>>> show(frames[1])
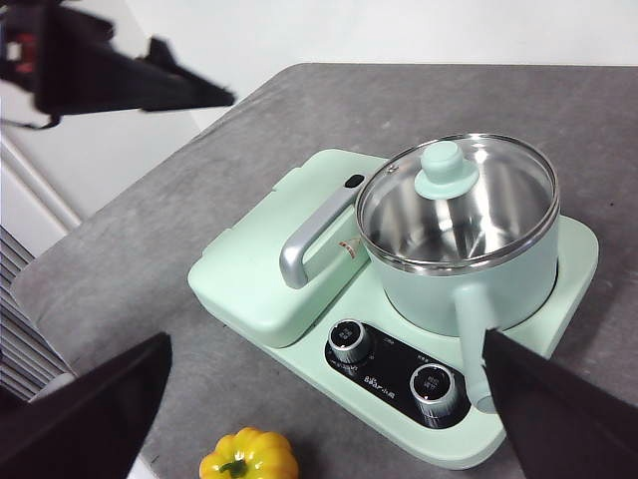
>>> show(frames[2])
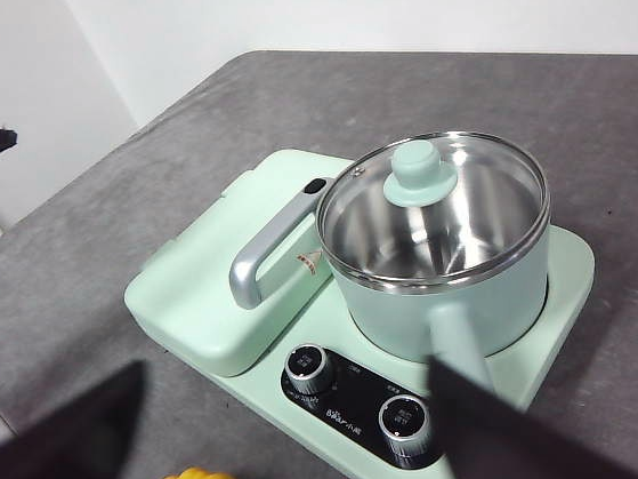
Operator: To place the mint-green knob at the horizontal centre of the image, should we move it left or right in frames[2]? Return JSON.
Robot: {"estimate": "left"}
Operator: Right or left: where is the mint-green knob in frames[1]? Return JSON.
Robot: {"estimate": "right"}
